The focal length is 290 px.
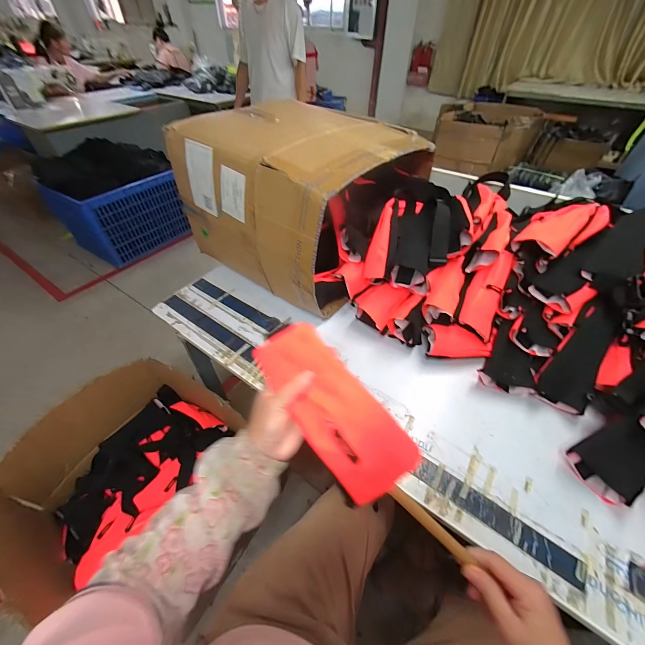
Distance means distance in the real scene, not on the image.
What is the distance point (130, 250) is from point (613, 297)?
2.459 metres

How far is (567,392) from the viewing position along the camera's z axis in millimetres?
557

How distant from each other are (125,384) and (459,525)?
100.5 cm

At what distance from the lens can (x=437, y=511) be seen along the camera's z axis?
46.0 centimetres

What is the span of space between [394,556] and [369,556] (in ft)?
1.602

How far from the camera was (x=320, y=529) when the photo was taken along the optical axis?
478 millimetres

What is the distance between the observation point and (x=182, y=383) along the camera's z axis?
1.043 m

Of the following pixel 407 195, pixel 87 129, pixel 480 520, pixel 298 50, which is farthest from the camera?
pixel 87 129

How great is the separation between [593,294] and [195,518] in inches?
30.43

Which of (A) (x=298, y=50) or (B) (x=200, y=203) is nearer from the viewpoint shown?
(B) (x=200, y=203)

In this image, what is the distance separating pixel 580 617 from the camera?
383 mm

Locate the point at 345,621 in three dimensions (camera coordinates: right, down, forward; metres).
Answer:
(0.036, 0.470, 0.450)

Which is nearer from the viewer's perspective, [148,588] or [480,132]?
[148,588]

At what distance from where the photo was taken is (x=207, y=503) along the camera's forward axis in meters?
0.313

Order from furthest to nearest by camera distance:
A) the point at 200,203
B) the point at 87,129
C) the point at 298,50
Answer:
1. the point at 87,129
2. the point at 298,50
3. the point at 200,203

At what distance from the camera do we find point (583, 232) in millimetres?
632

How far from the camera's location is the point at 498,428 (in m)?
0.544

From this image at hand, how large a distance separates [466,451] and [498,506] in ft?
0.292

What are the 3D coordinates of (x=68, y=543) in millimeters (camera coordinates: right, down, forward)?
(-713, 619, 804)

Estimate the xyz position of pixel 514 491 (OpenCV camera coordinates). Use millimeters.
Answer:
(322, 282, 480)

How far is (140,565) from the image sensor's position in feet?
0.938

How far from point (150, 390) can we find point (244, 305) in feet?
1.796

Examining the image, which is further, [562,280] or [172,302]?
[172,302]
